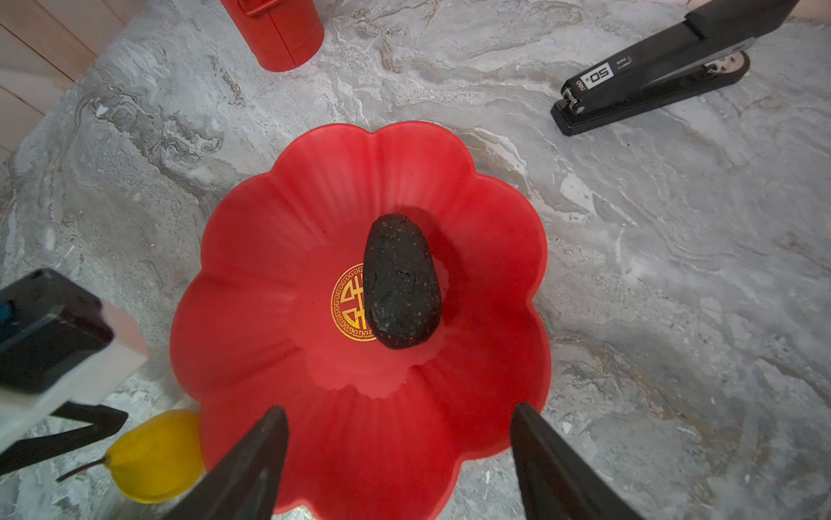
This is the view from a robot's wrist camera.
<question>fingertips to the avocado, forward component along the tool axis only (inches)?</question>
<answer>4 inches</answer>
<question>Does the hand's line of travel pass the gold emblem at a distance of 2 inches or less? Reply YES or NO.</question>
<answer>NO</answer>
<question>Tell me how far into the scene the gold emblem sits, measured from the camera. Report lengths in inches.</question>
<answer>9 inches</answer>
